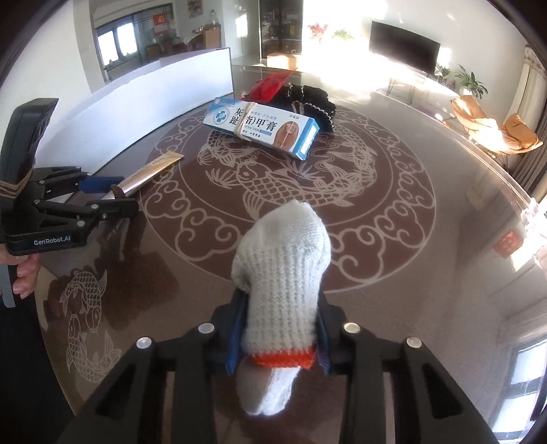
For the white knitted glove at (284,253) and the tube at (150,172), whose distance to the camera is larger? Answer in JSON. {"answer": "tube"}
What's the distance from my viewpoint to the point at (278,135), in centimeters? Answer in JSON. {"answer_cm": 19.1}
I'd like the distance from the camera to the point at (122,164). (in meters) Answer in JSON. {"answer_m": 0.225}
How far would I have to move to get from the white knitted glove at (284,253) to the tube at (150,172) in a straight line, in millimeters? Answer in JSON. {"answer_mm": 182}
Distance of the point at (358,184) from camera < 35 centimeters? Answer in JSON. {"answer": true}
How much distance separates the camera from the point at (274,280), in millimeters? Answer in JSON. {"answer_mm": 96}
